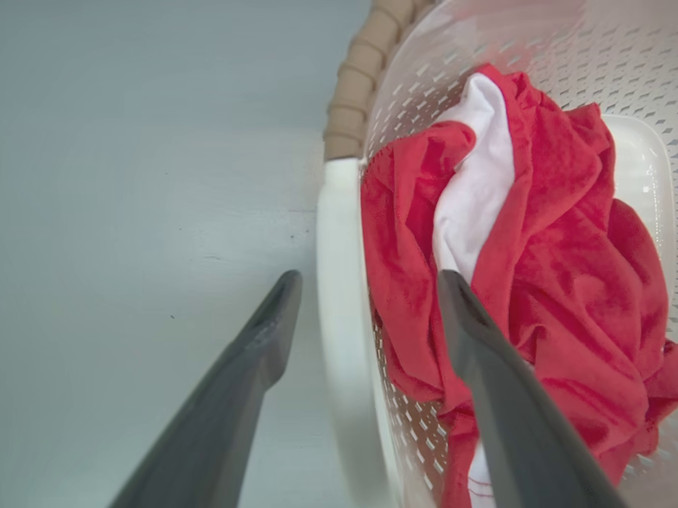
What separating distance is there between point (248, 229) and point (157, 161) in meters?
0.067

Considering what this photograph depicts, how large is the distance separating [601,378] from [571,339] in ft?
0.061

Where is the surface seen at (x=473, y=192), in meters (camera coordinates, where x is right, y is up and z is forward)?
(0.052, 0.024, 0.131)

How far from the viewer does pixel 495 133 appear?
134 mm

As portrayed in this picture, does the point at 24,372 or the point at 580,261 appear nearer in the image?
the point at 580,261

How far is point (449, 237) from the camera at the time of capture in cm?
12.8

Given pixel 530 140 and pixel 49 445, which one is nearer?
pixel 530 140

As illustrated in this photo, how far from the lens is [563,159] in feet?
0.465

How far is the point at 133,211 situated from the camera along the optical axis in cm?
21.4

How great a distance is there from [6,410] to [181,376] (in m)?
0.103

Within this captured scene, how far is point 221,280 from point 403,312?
128mm

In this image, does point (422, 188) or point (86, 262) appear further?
point (86, 262)

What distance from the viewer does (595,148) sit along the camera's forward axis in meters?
0.148

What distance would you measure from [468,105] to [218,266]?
16.1 cm

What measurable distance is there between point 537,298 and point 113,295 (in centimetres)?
22.5

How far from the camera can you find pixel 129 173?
216 mm

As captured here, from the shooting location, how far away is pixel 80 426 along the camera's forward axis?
209 millimetres

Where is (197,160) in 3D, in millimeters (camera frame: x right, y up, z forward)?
(-84, 56, 219)

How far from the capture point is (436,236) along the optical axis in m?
0.129

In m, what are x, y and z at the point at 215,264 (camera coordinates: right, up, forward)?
(-0.073, -0.007, 0.214)

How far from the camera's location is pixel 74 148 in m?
0.215
